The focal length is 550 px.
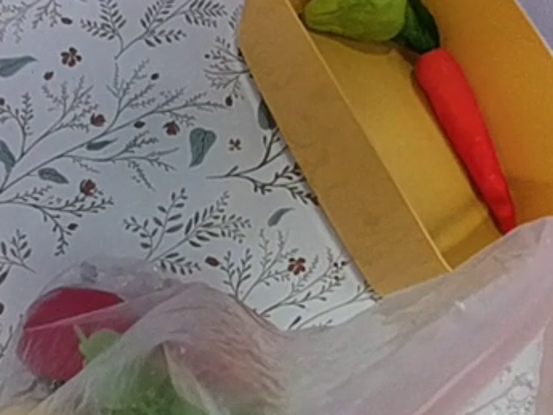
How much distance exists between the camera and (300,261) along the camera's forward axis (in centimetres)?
39.8

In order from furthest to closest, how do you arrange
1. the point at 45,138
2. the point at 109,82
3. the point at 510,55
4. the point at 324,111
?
the point at 510,55 → the point at 109,82 → the point at 45,138 → the point at 324,111

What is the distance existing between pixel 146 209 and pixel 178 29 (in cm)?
15.9

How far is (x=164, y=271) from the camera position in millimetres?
365

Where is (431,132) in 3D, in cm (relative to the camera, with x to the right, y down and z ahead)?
(13.9, -6.8, 47.4)

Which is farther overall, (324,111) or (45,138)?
(45,138)

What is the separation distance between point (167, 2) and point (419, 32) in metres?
0.23

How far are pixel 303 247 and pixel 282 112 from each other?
101 millimetres

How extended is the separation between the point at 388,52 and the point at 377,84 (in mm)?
42

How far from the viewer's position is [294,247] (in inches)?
15.75

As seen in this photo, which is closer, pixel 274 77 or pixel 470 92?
pixel 274 77

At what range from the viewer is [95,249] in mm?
355

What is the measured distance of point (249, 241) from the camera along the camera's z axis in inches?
15.40

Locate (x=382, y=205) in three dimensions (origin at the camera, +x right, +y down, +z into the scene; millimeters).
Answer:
(65, -1, 332)

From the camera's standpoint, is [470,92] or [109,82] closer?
[109,82]

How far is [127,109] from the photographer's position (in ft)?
1.30

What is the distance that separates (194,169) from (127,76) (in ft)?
0.30

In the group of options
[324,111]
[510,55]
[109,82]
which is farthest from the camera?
[510,55]

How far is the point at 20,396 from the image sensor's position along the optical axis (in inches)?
12.01

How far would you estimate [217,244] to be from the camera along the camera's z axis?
0.38 meters

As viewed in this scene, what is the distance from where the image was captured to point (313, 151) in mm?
381

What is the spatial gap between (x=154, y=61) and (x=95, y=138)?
0.268 feet

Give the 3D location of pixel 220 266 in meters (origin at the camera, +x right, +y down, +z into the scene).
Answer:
(-0.039, 0.041, 0.378)
